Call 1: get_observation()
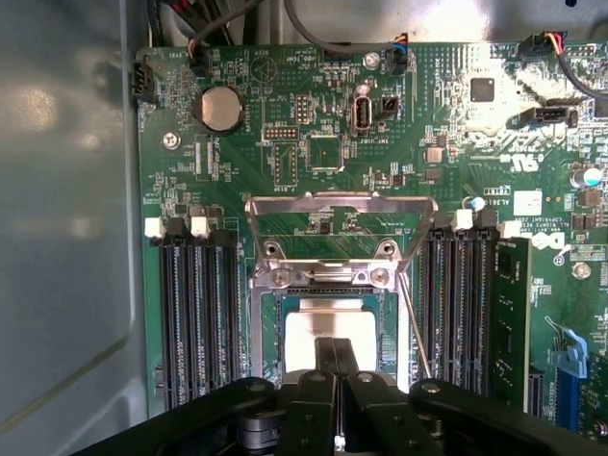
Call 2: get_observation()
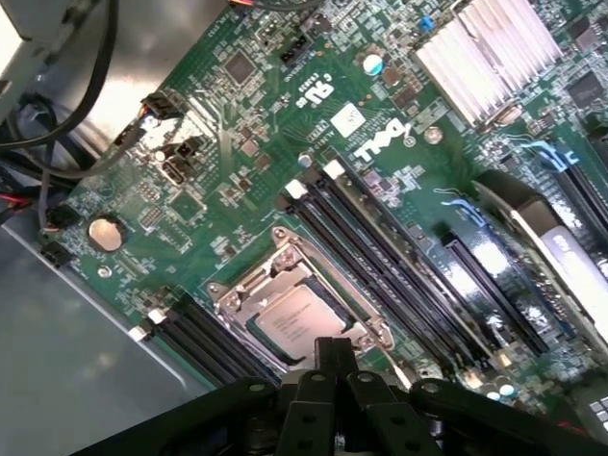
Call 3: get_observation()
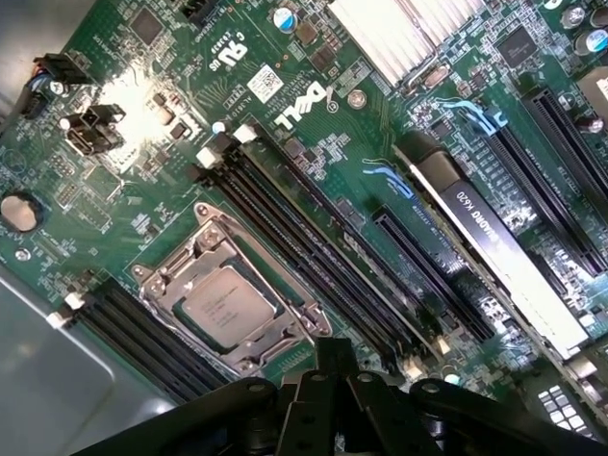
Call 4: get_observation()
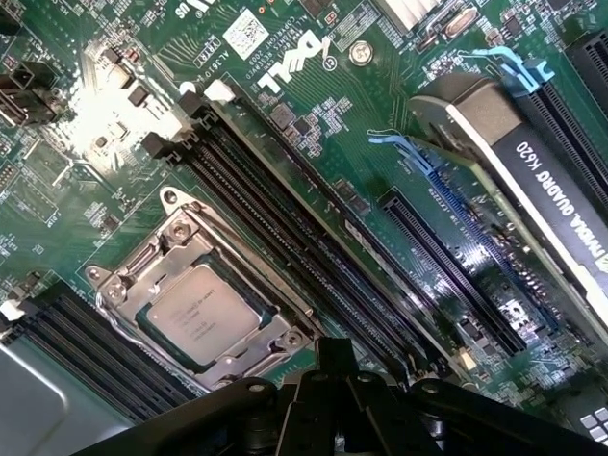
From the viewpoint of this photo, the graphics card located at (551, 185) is 7.7 cm away.
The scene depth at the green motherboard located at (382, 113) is 14.2 cm.
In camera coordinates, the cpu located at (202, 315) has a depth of 17.0 cm.
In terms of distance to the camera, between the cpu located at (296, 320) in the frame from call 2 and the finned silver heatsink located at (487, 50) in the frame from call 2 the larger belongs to the cpu.
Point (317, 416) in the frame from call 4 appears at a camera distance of 8.4 cm.
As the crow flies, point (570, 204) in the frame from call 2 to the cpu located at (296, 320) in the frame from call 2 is 15.7 cm.
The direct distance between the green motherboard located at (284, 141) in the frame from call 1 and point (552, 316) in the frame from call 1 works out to 15.6 cm.
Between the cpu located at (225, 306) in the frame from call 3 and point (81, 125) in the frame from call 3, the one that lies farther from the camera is the cpu located at (225, 306) in the frame from call 3.
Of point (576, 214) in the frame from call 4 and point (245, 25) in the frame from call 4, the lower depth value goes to point (576, 214) in the frame from call 4.
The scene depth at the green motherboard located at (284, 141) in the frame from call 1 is 18.2 cm.
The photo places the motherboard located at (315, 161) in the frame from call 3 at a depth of 18.2 cm.
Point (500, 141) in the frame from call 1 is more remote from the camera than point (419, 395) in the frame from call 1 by 8.1 cm.
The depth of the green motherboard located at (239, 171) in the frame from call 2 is 20.2 cm.
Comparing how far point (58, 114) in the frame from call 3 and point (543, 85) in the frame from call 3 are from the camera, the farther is point (58, 114) in the frame from call 3.
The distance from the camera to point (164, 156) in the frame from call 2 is 19.2 cm.
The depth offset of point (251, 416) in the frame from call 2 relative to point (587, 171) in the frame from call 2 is -8.7 cm.
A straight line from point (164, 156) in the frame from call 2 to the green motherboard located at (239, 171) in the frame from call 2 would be 3.8 cm long.
